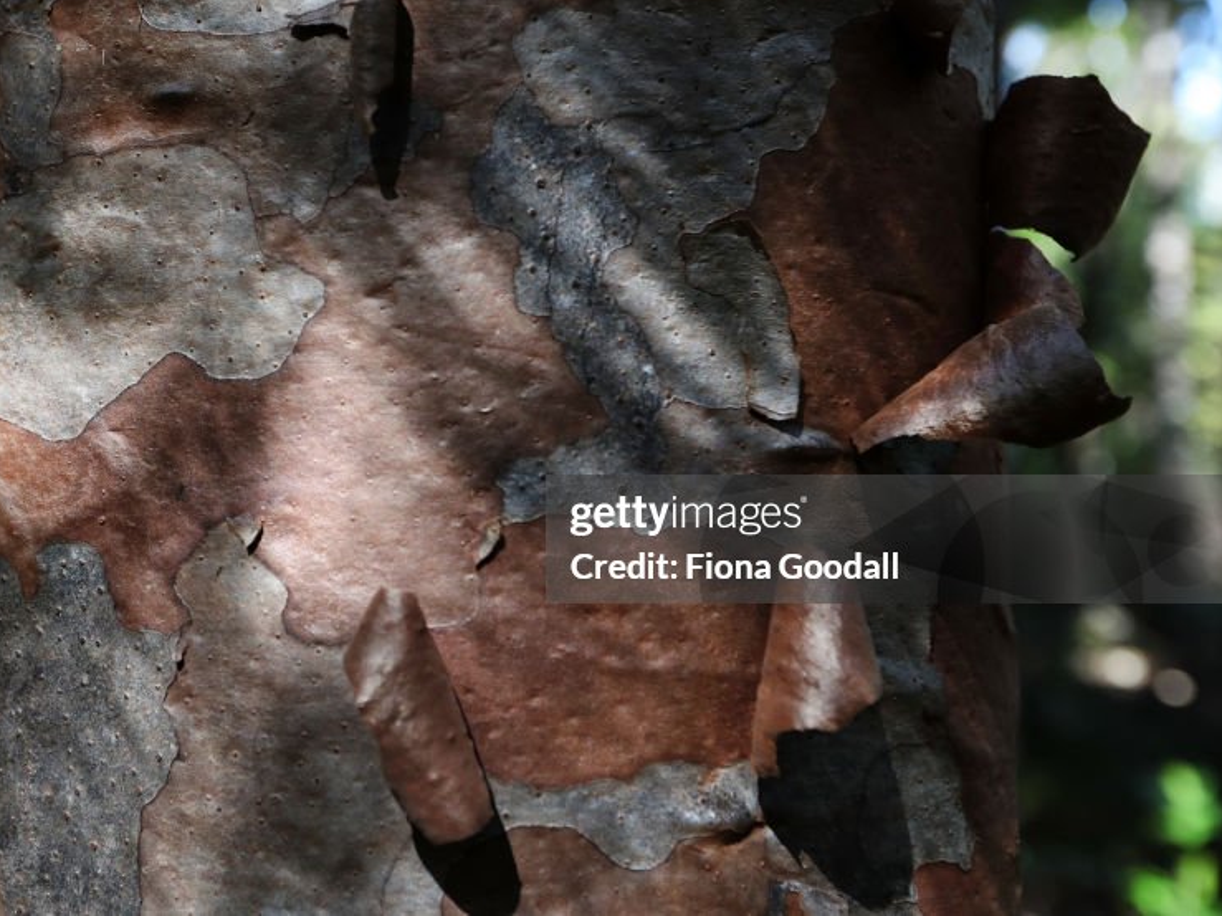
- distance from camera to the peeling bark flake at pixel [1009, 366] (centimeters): 54
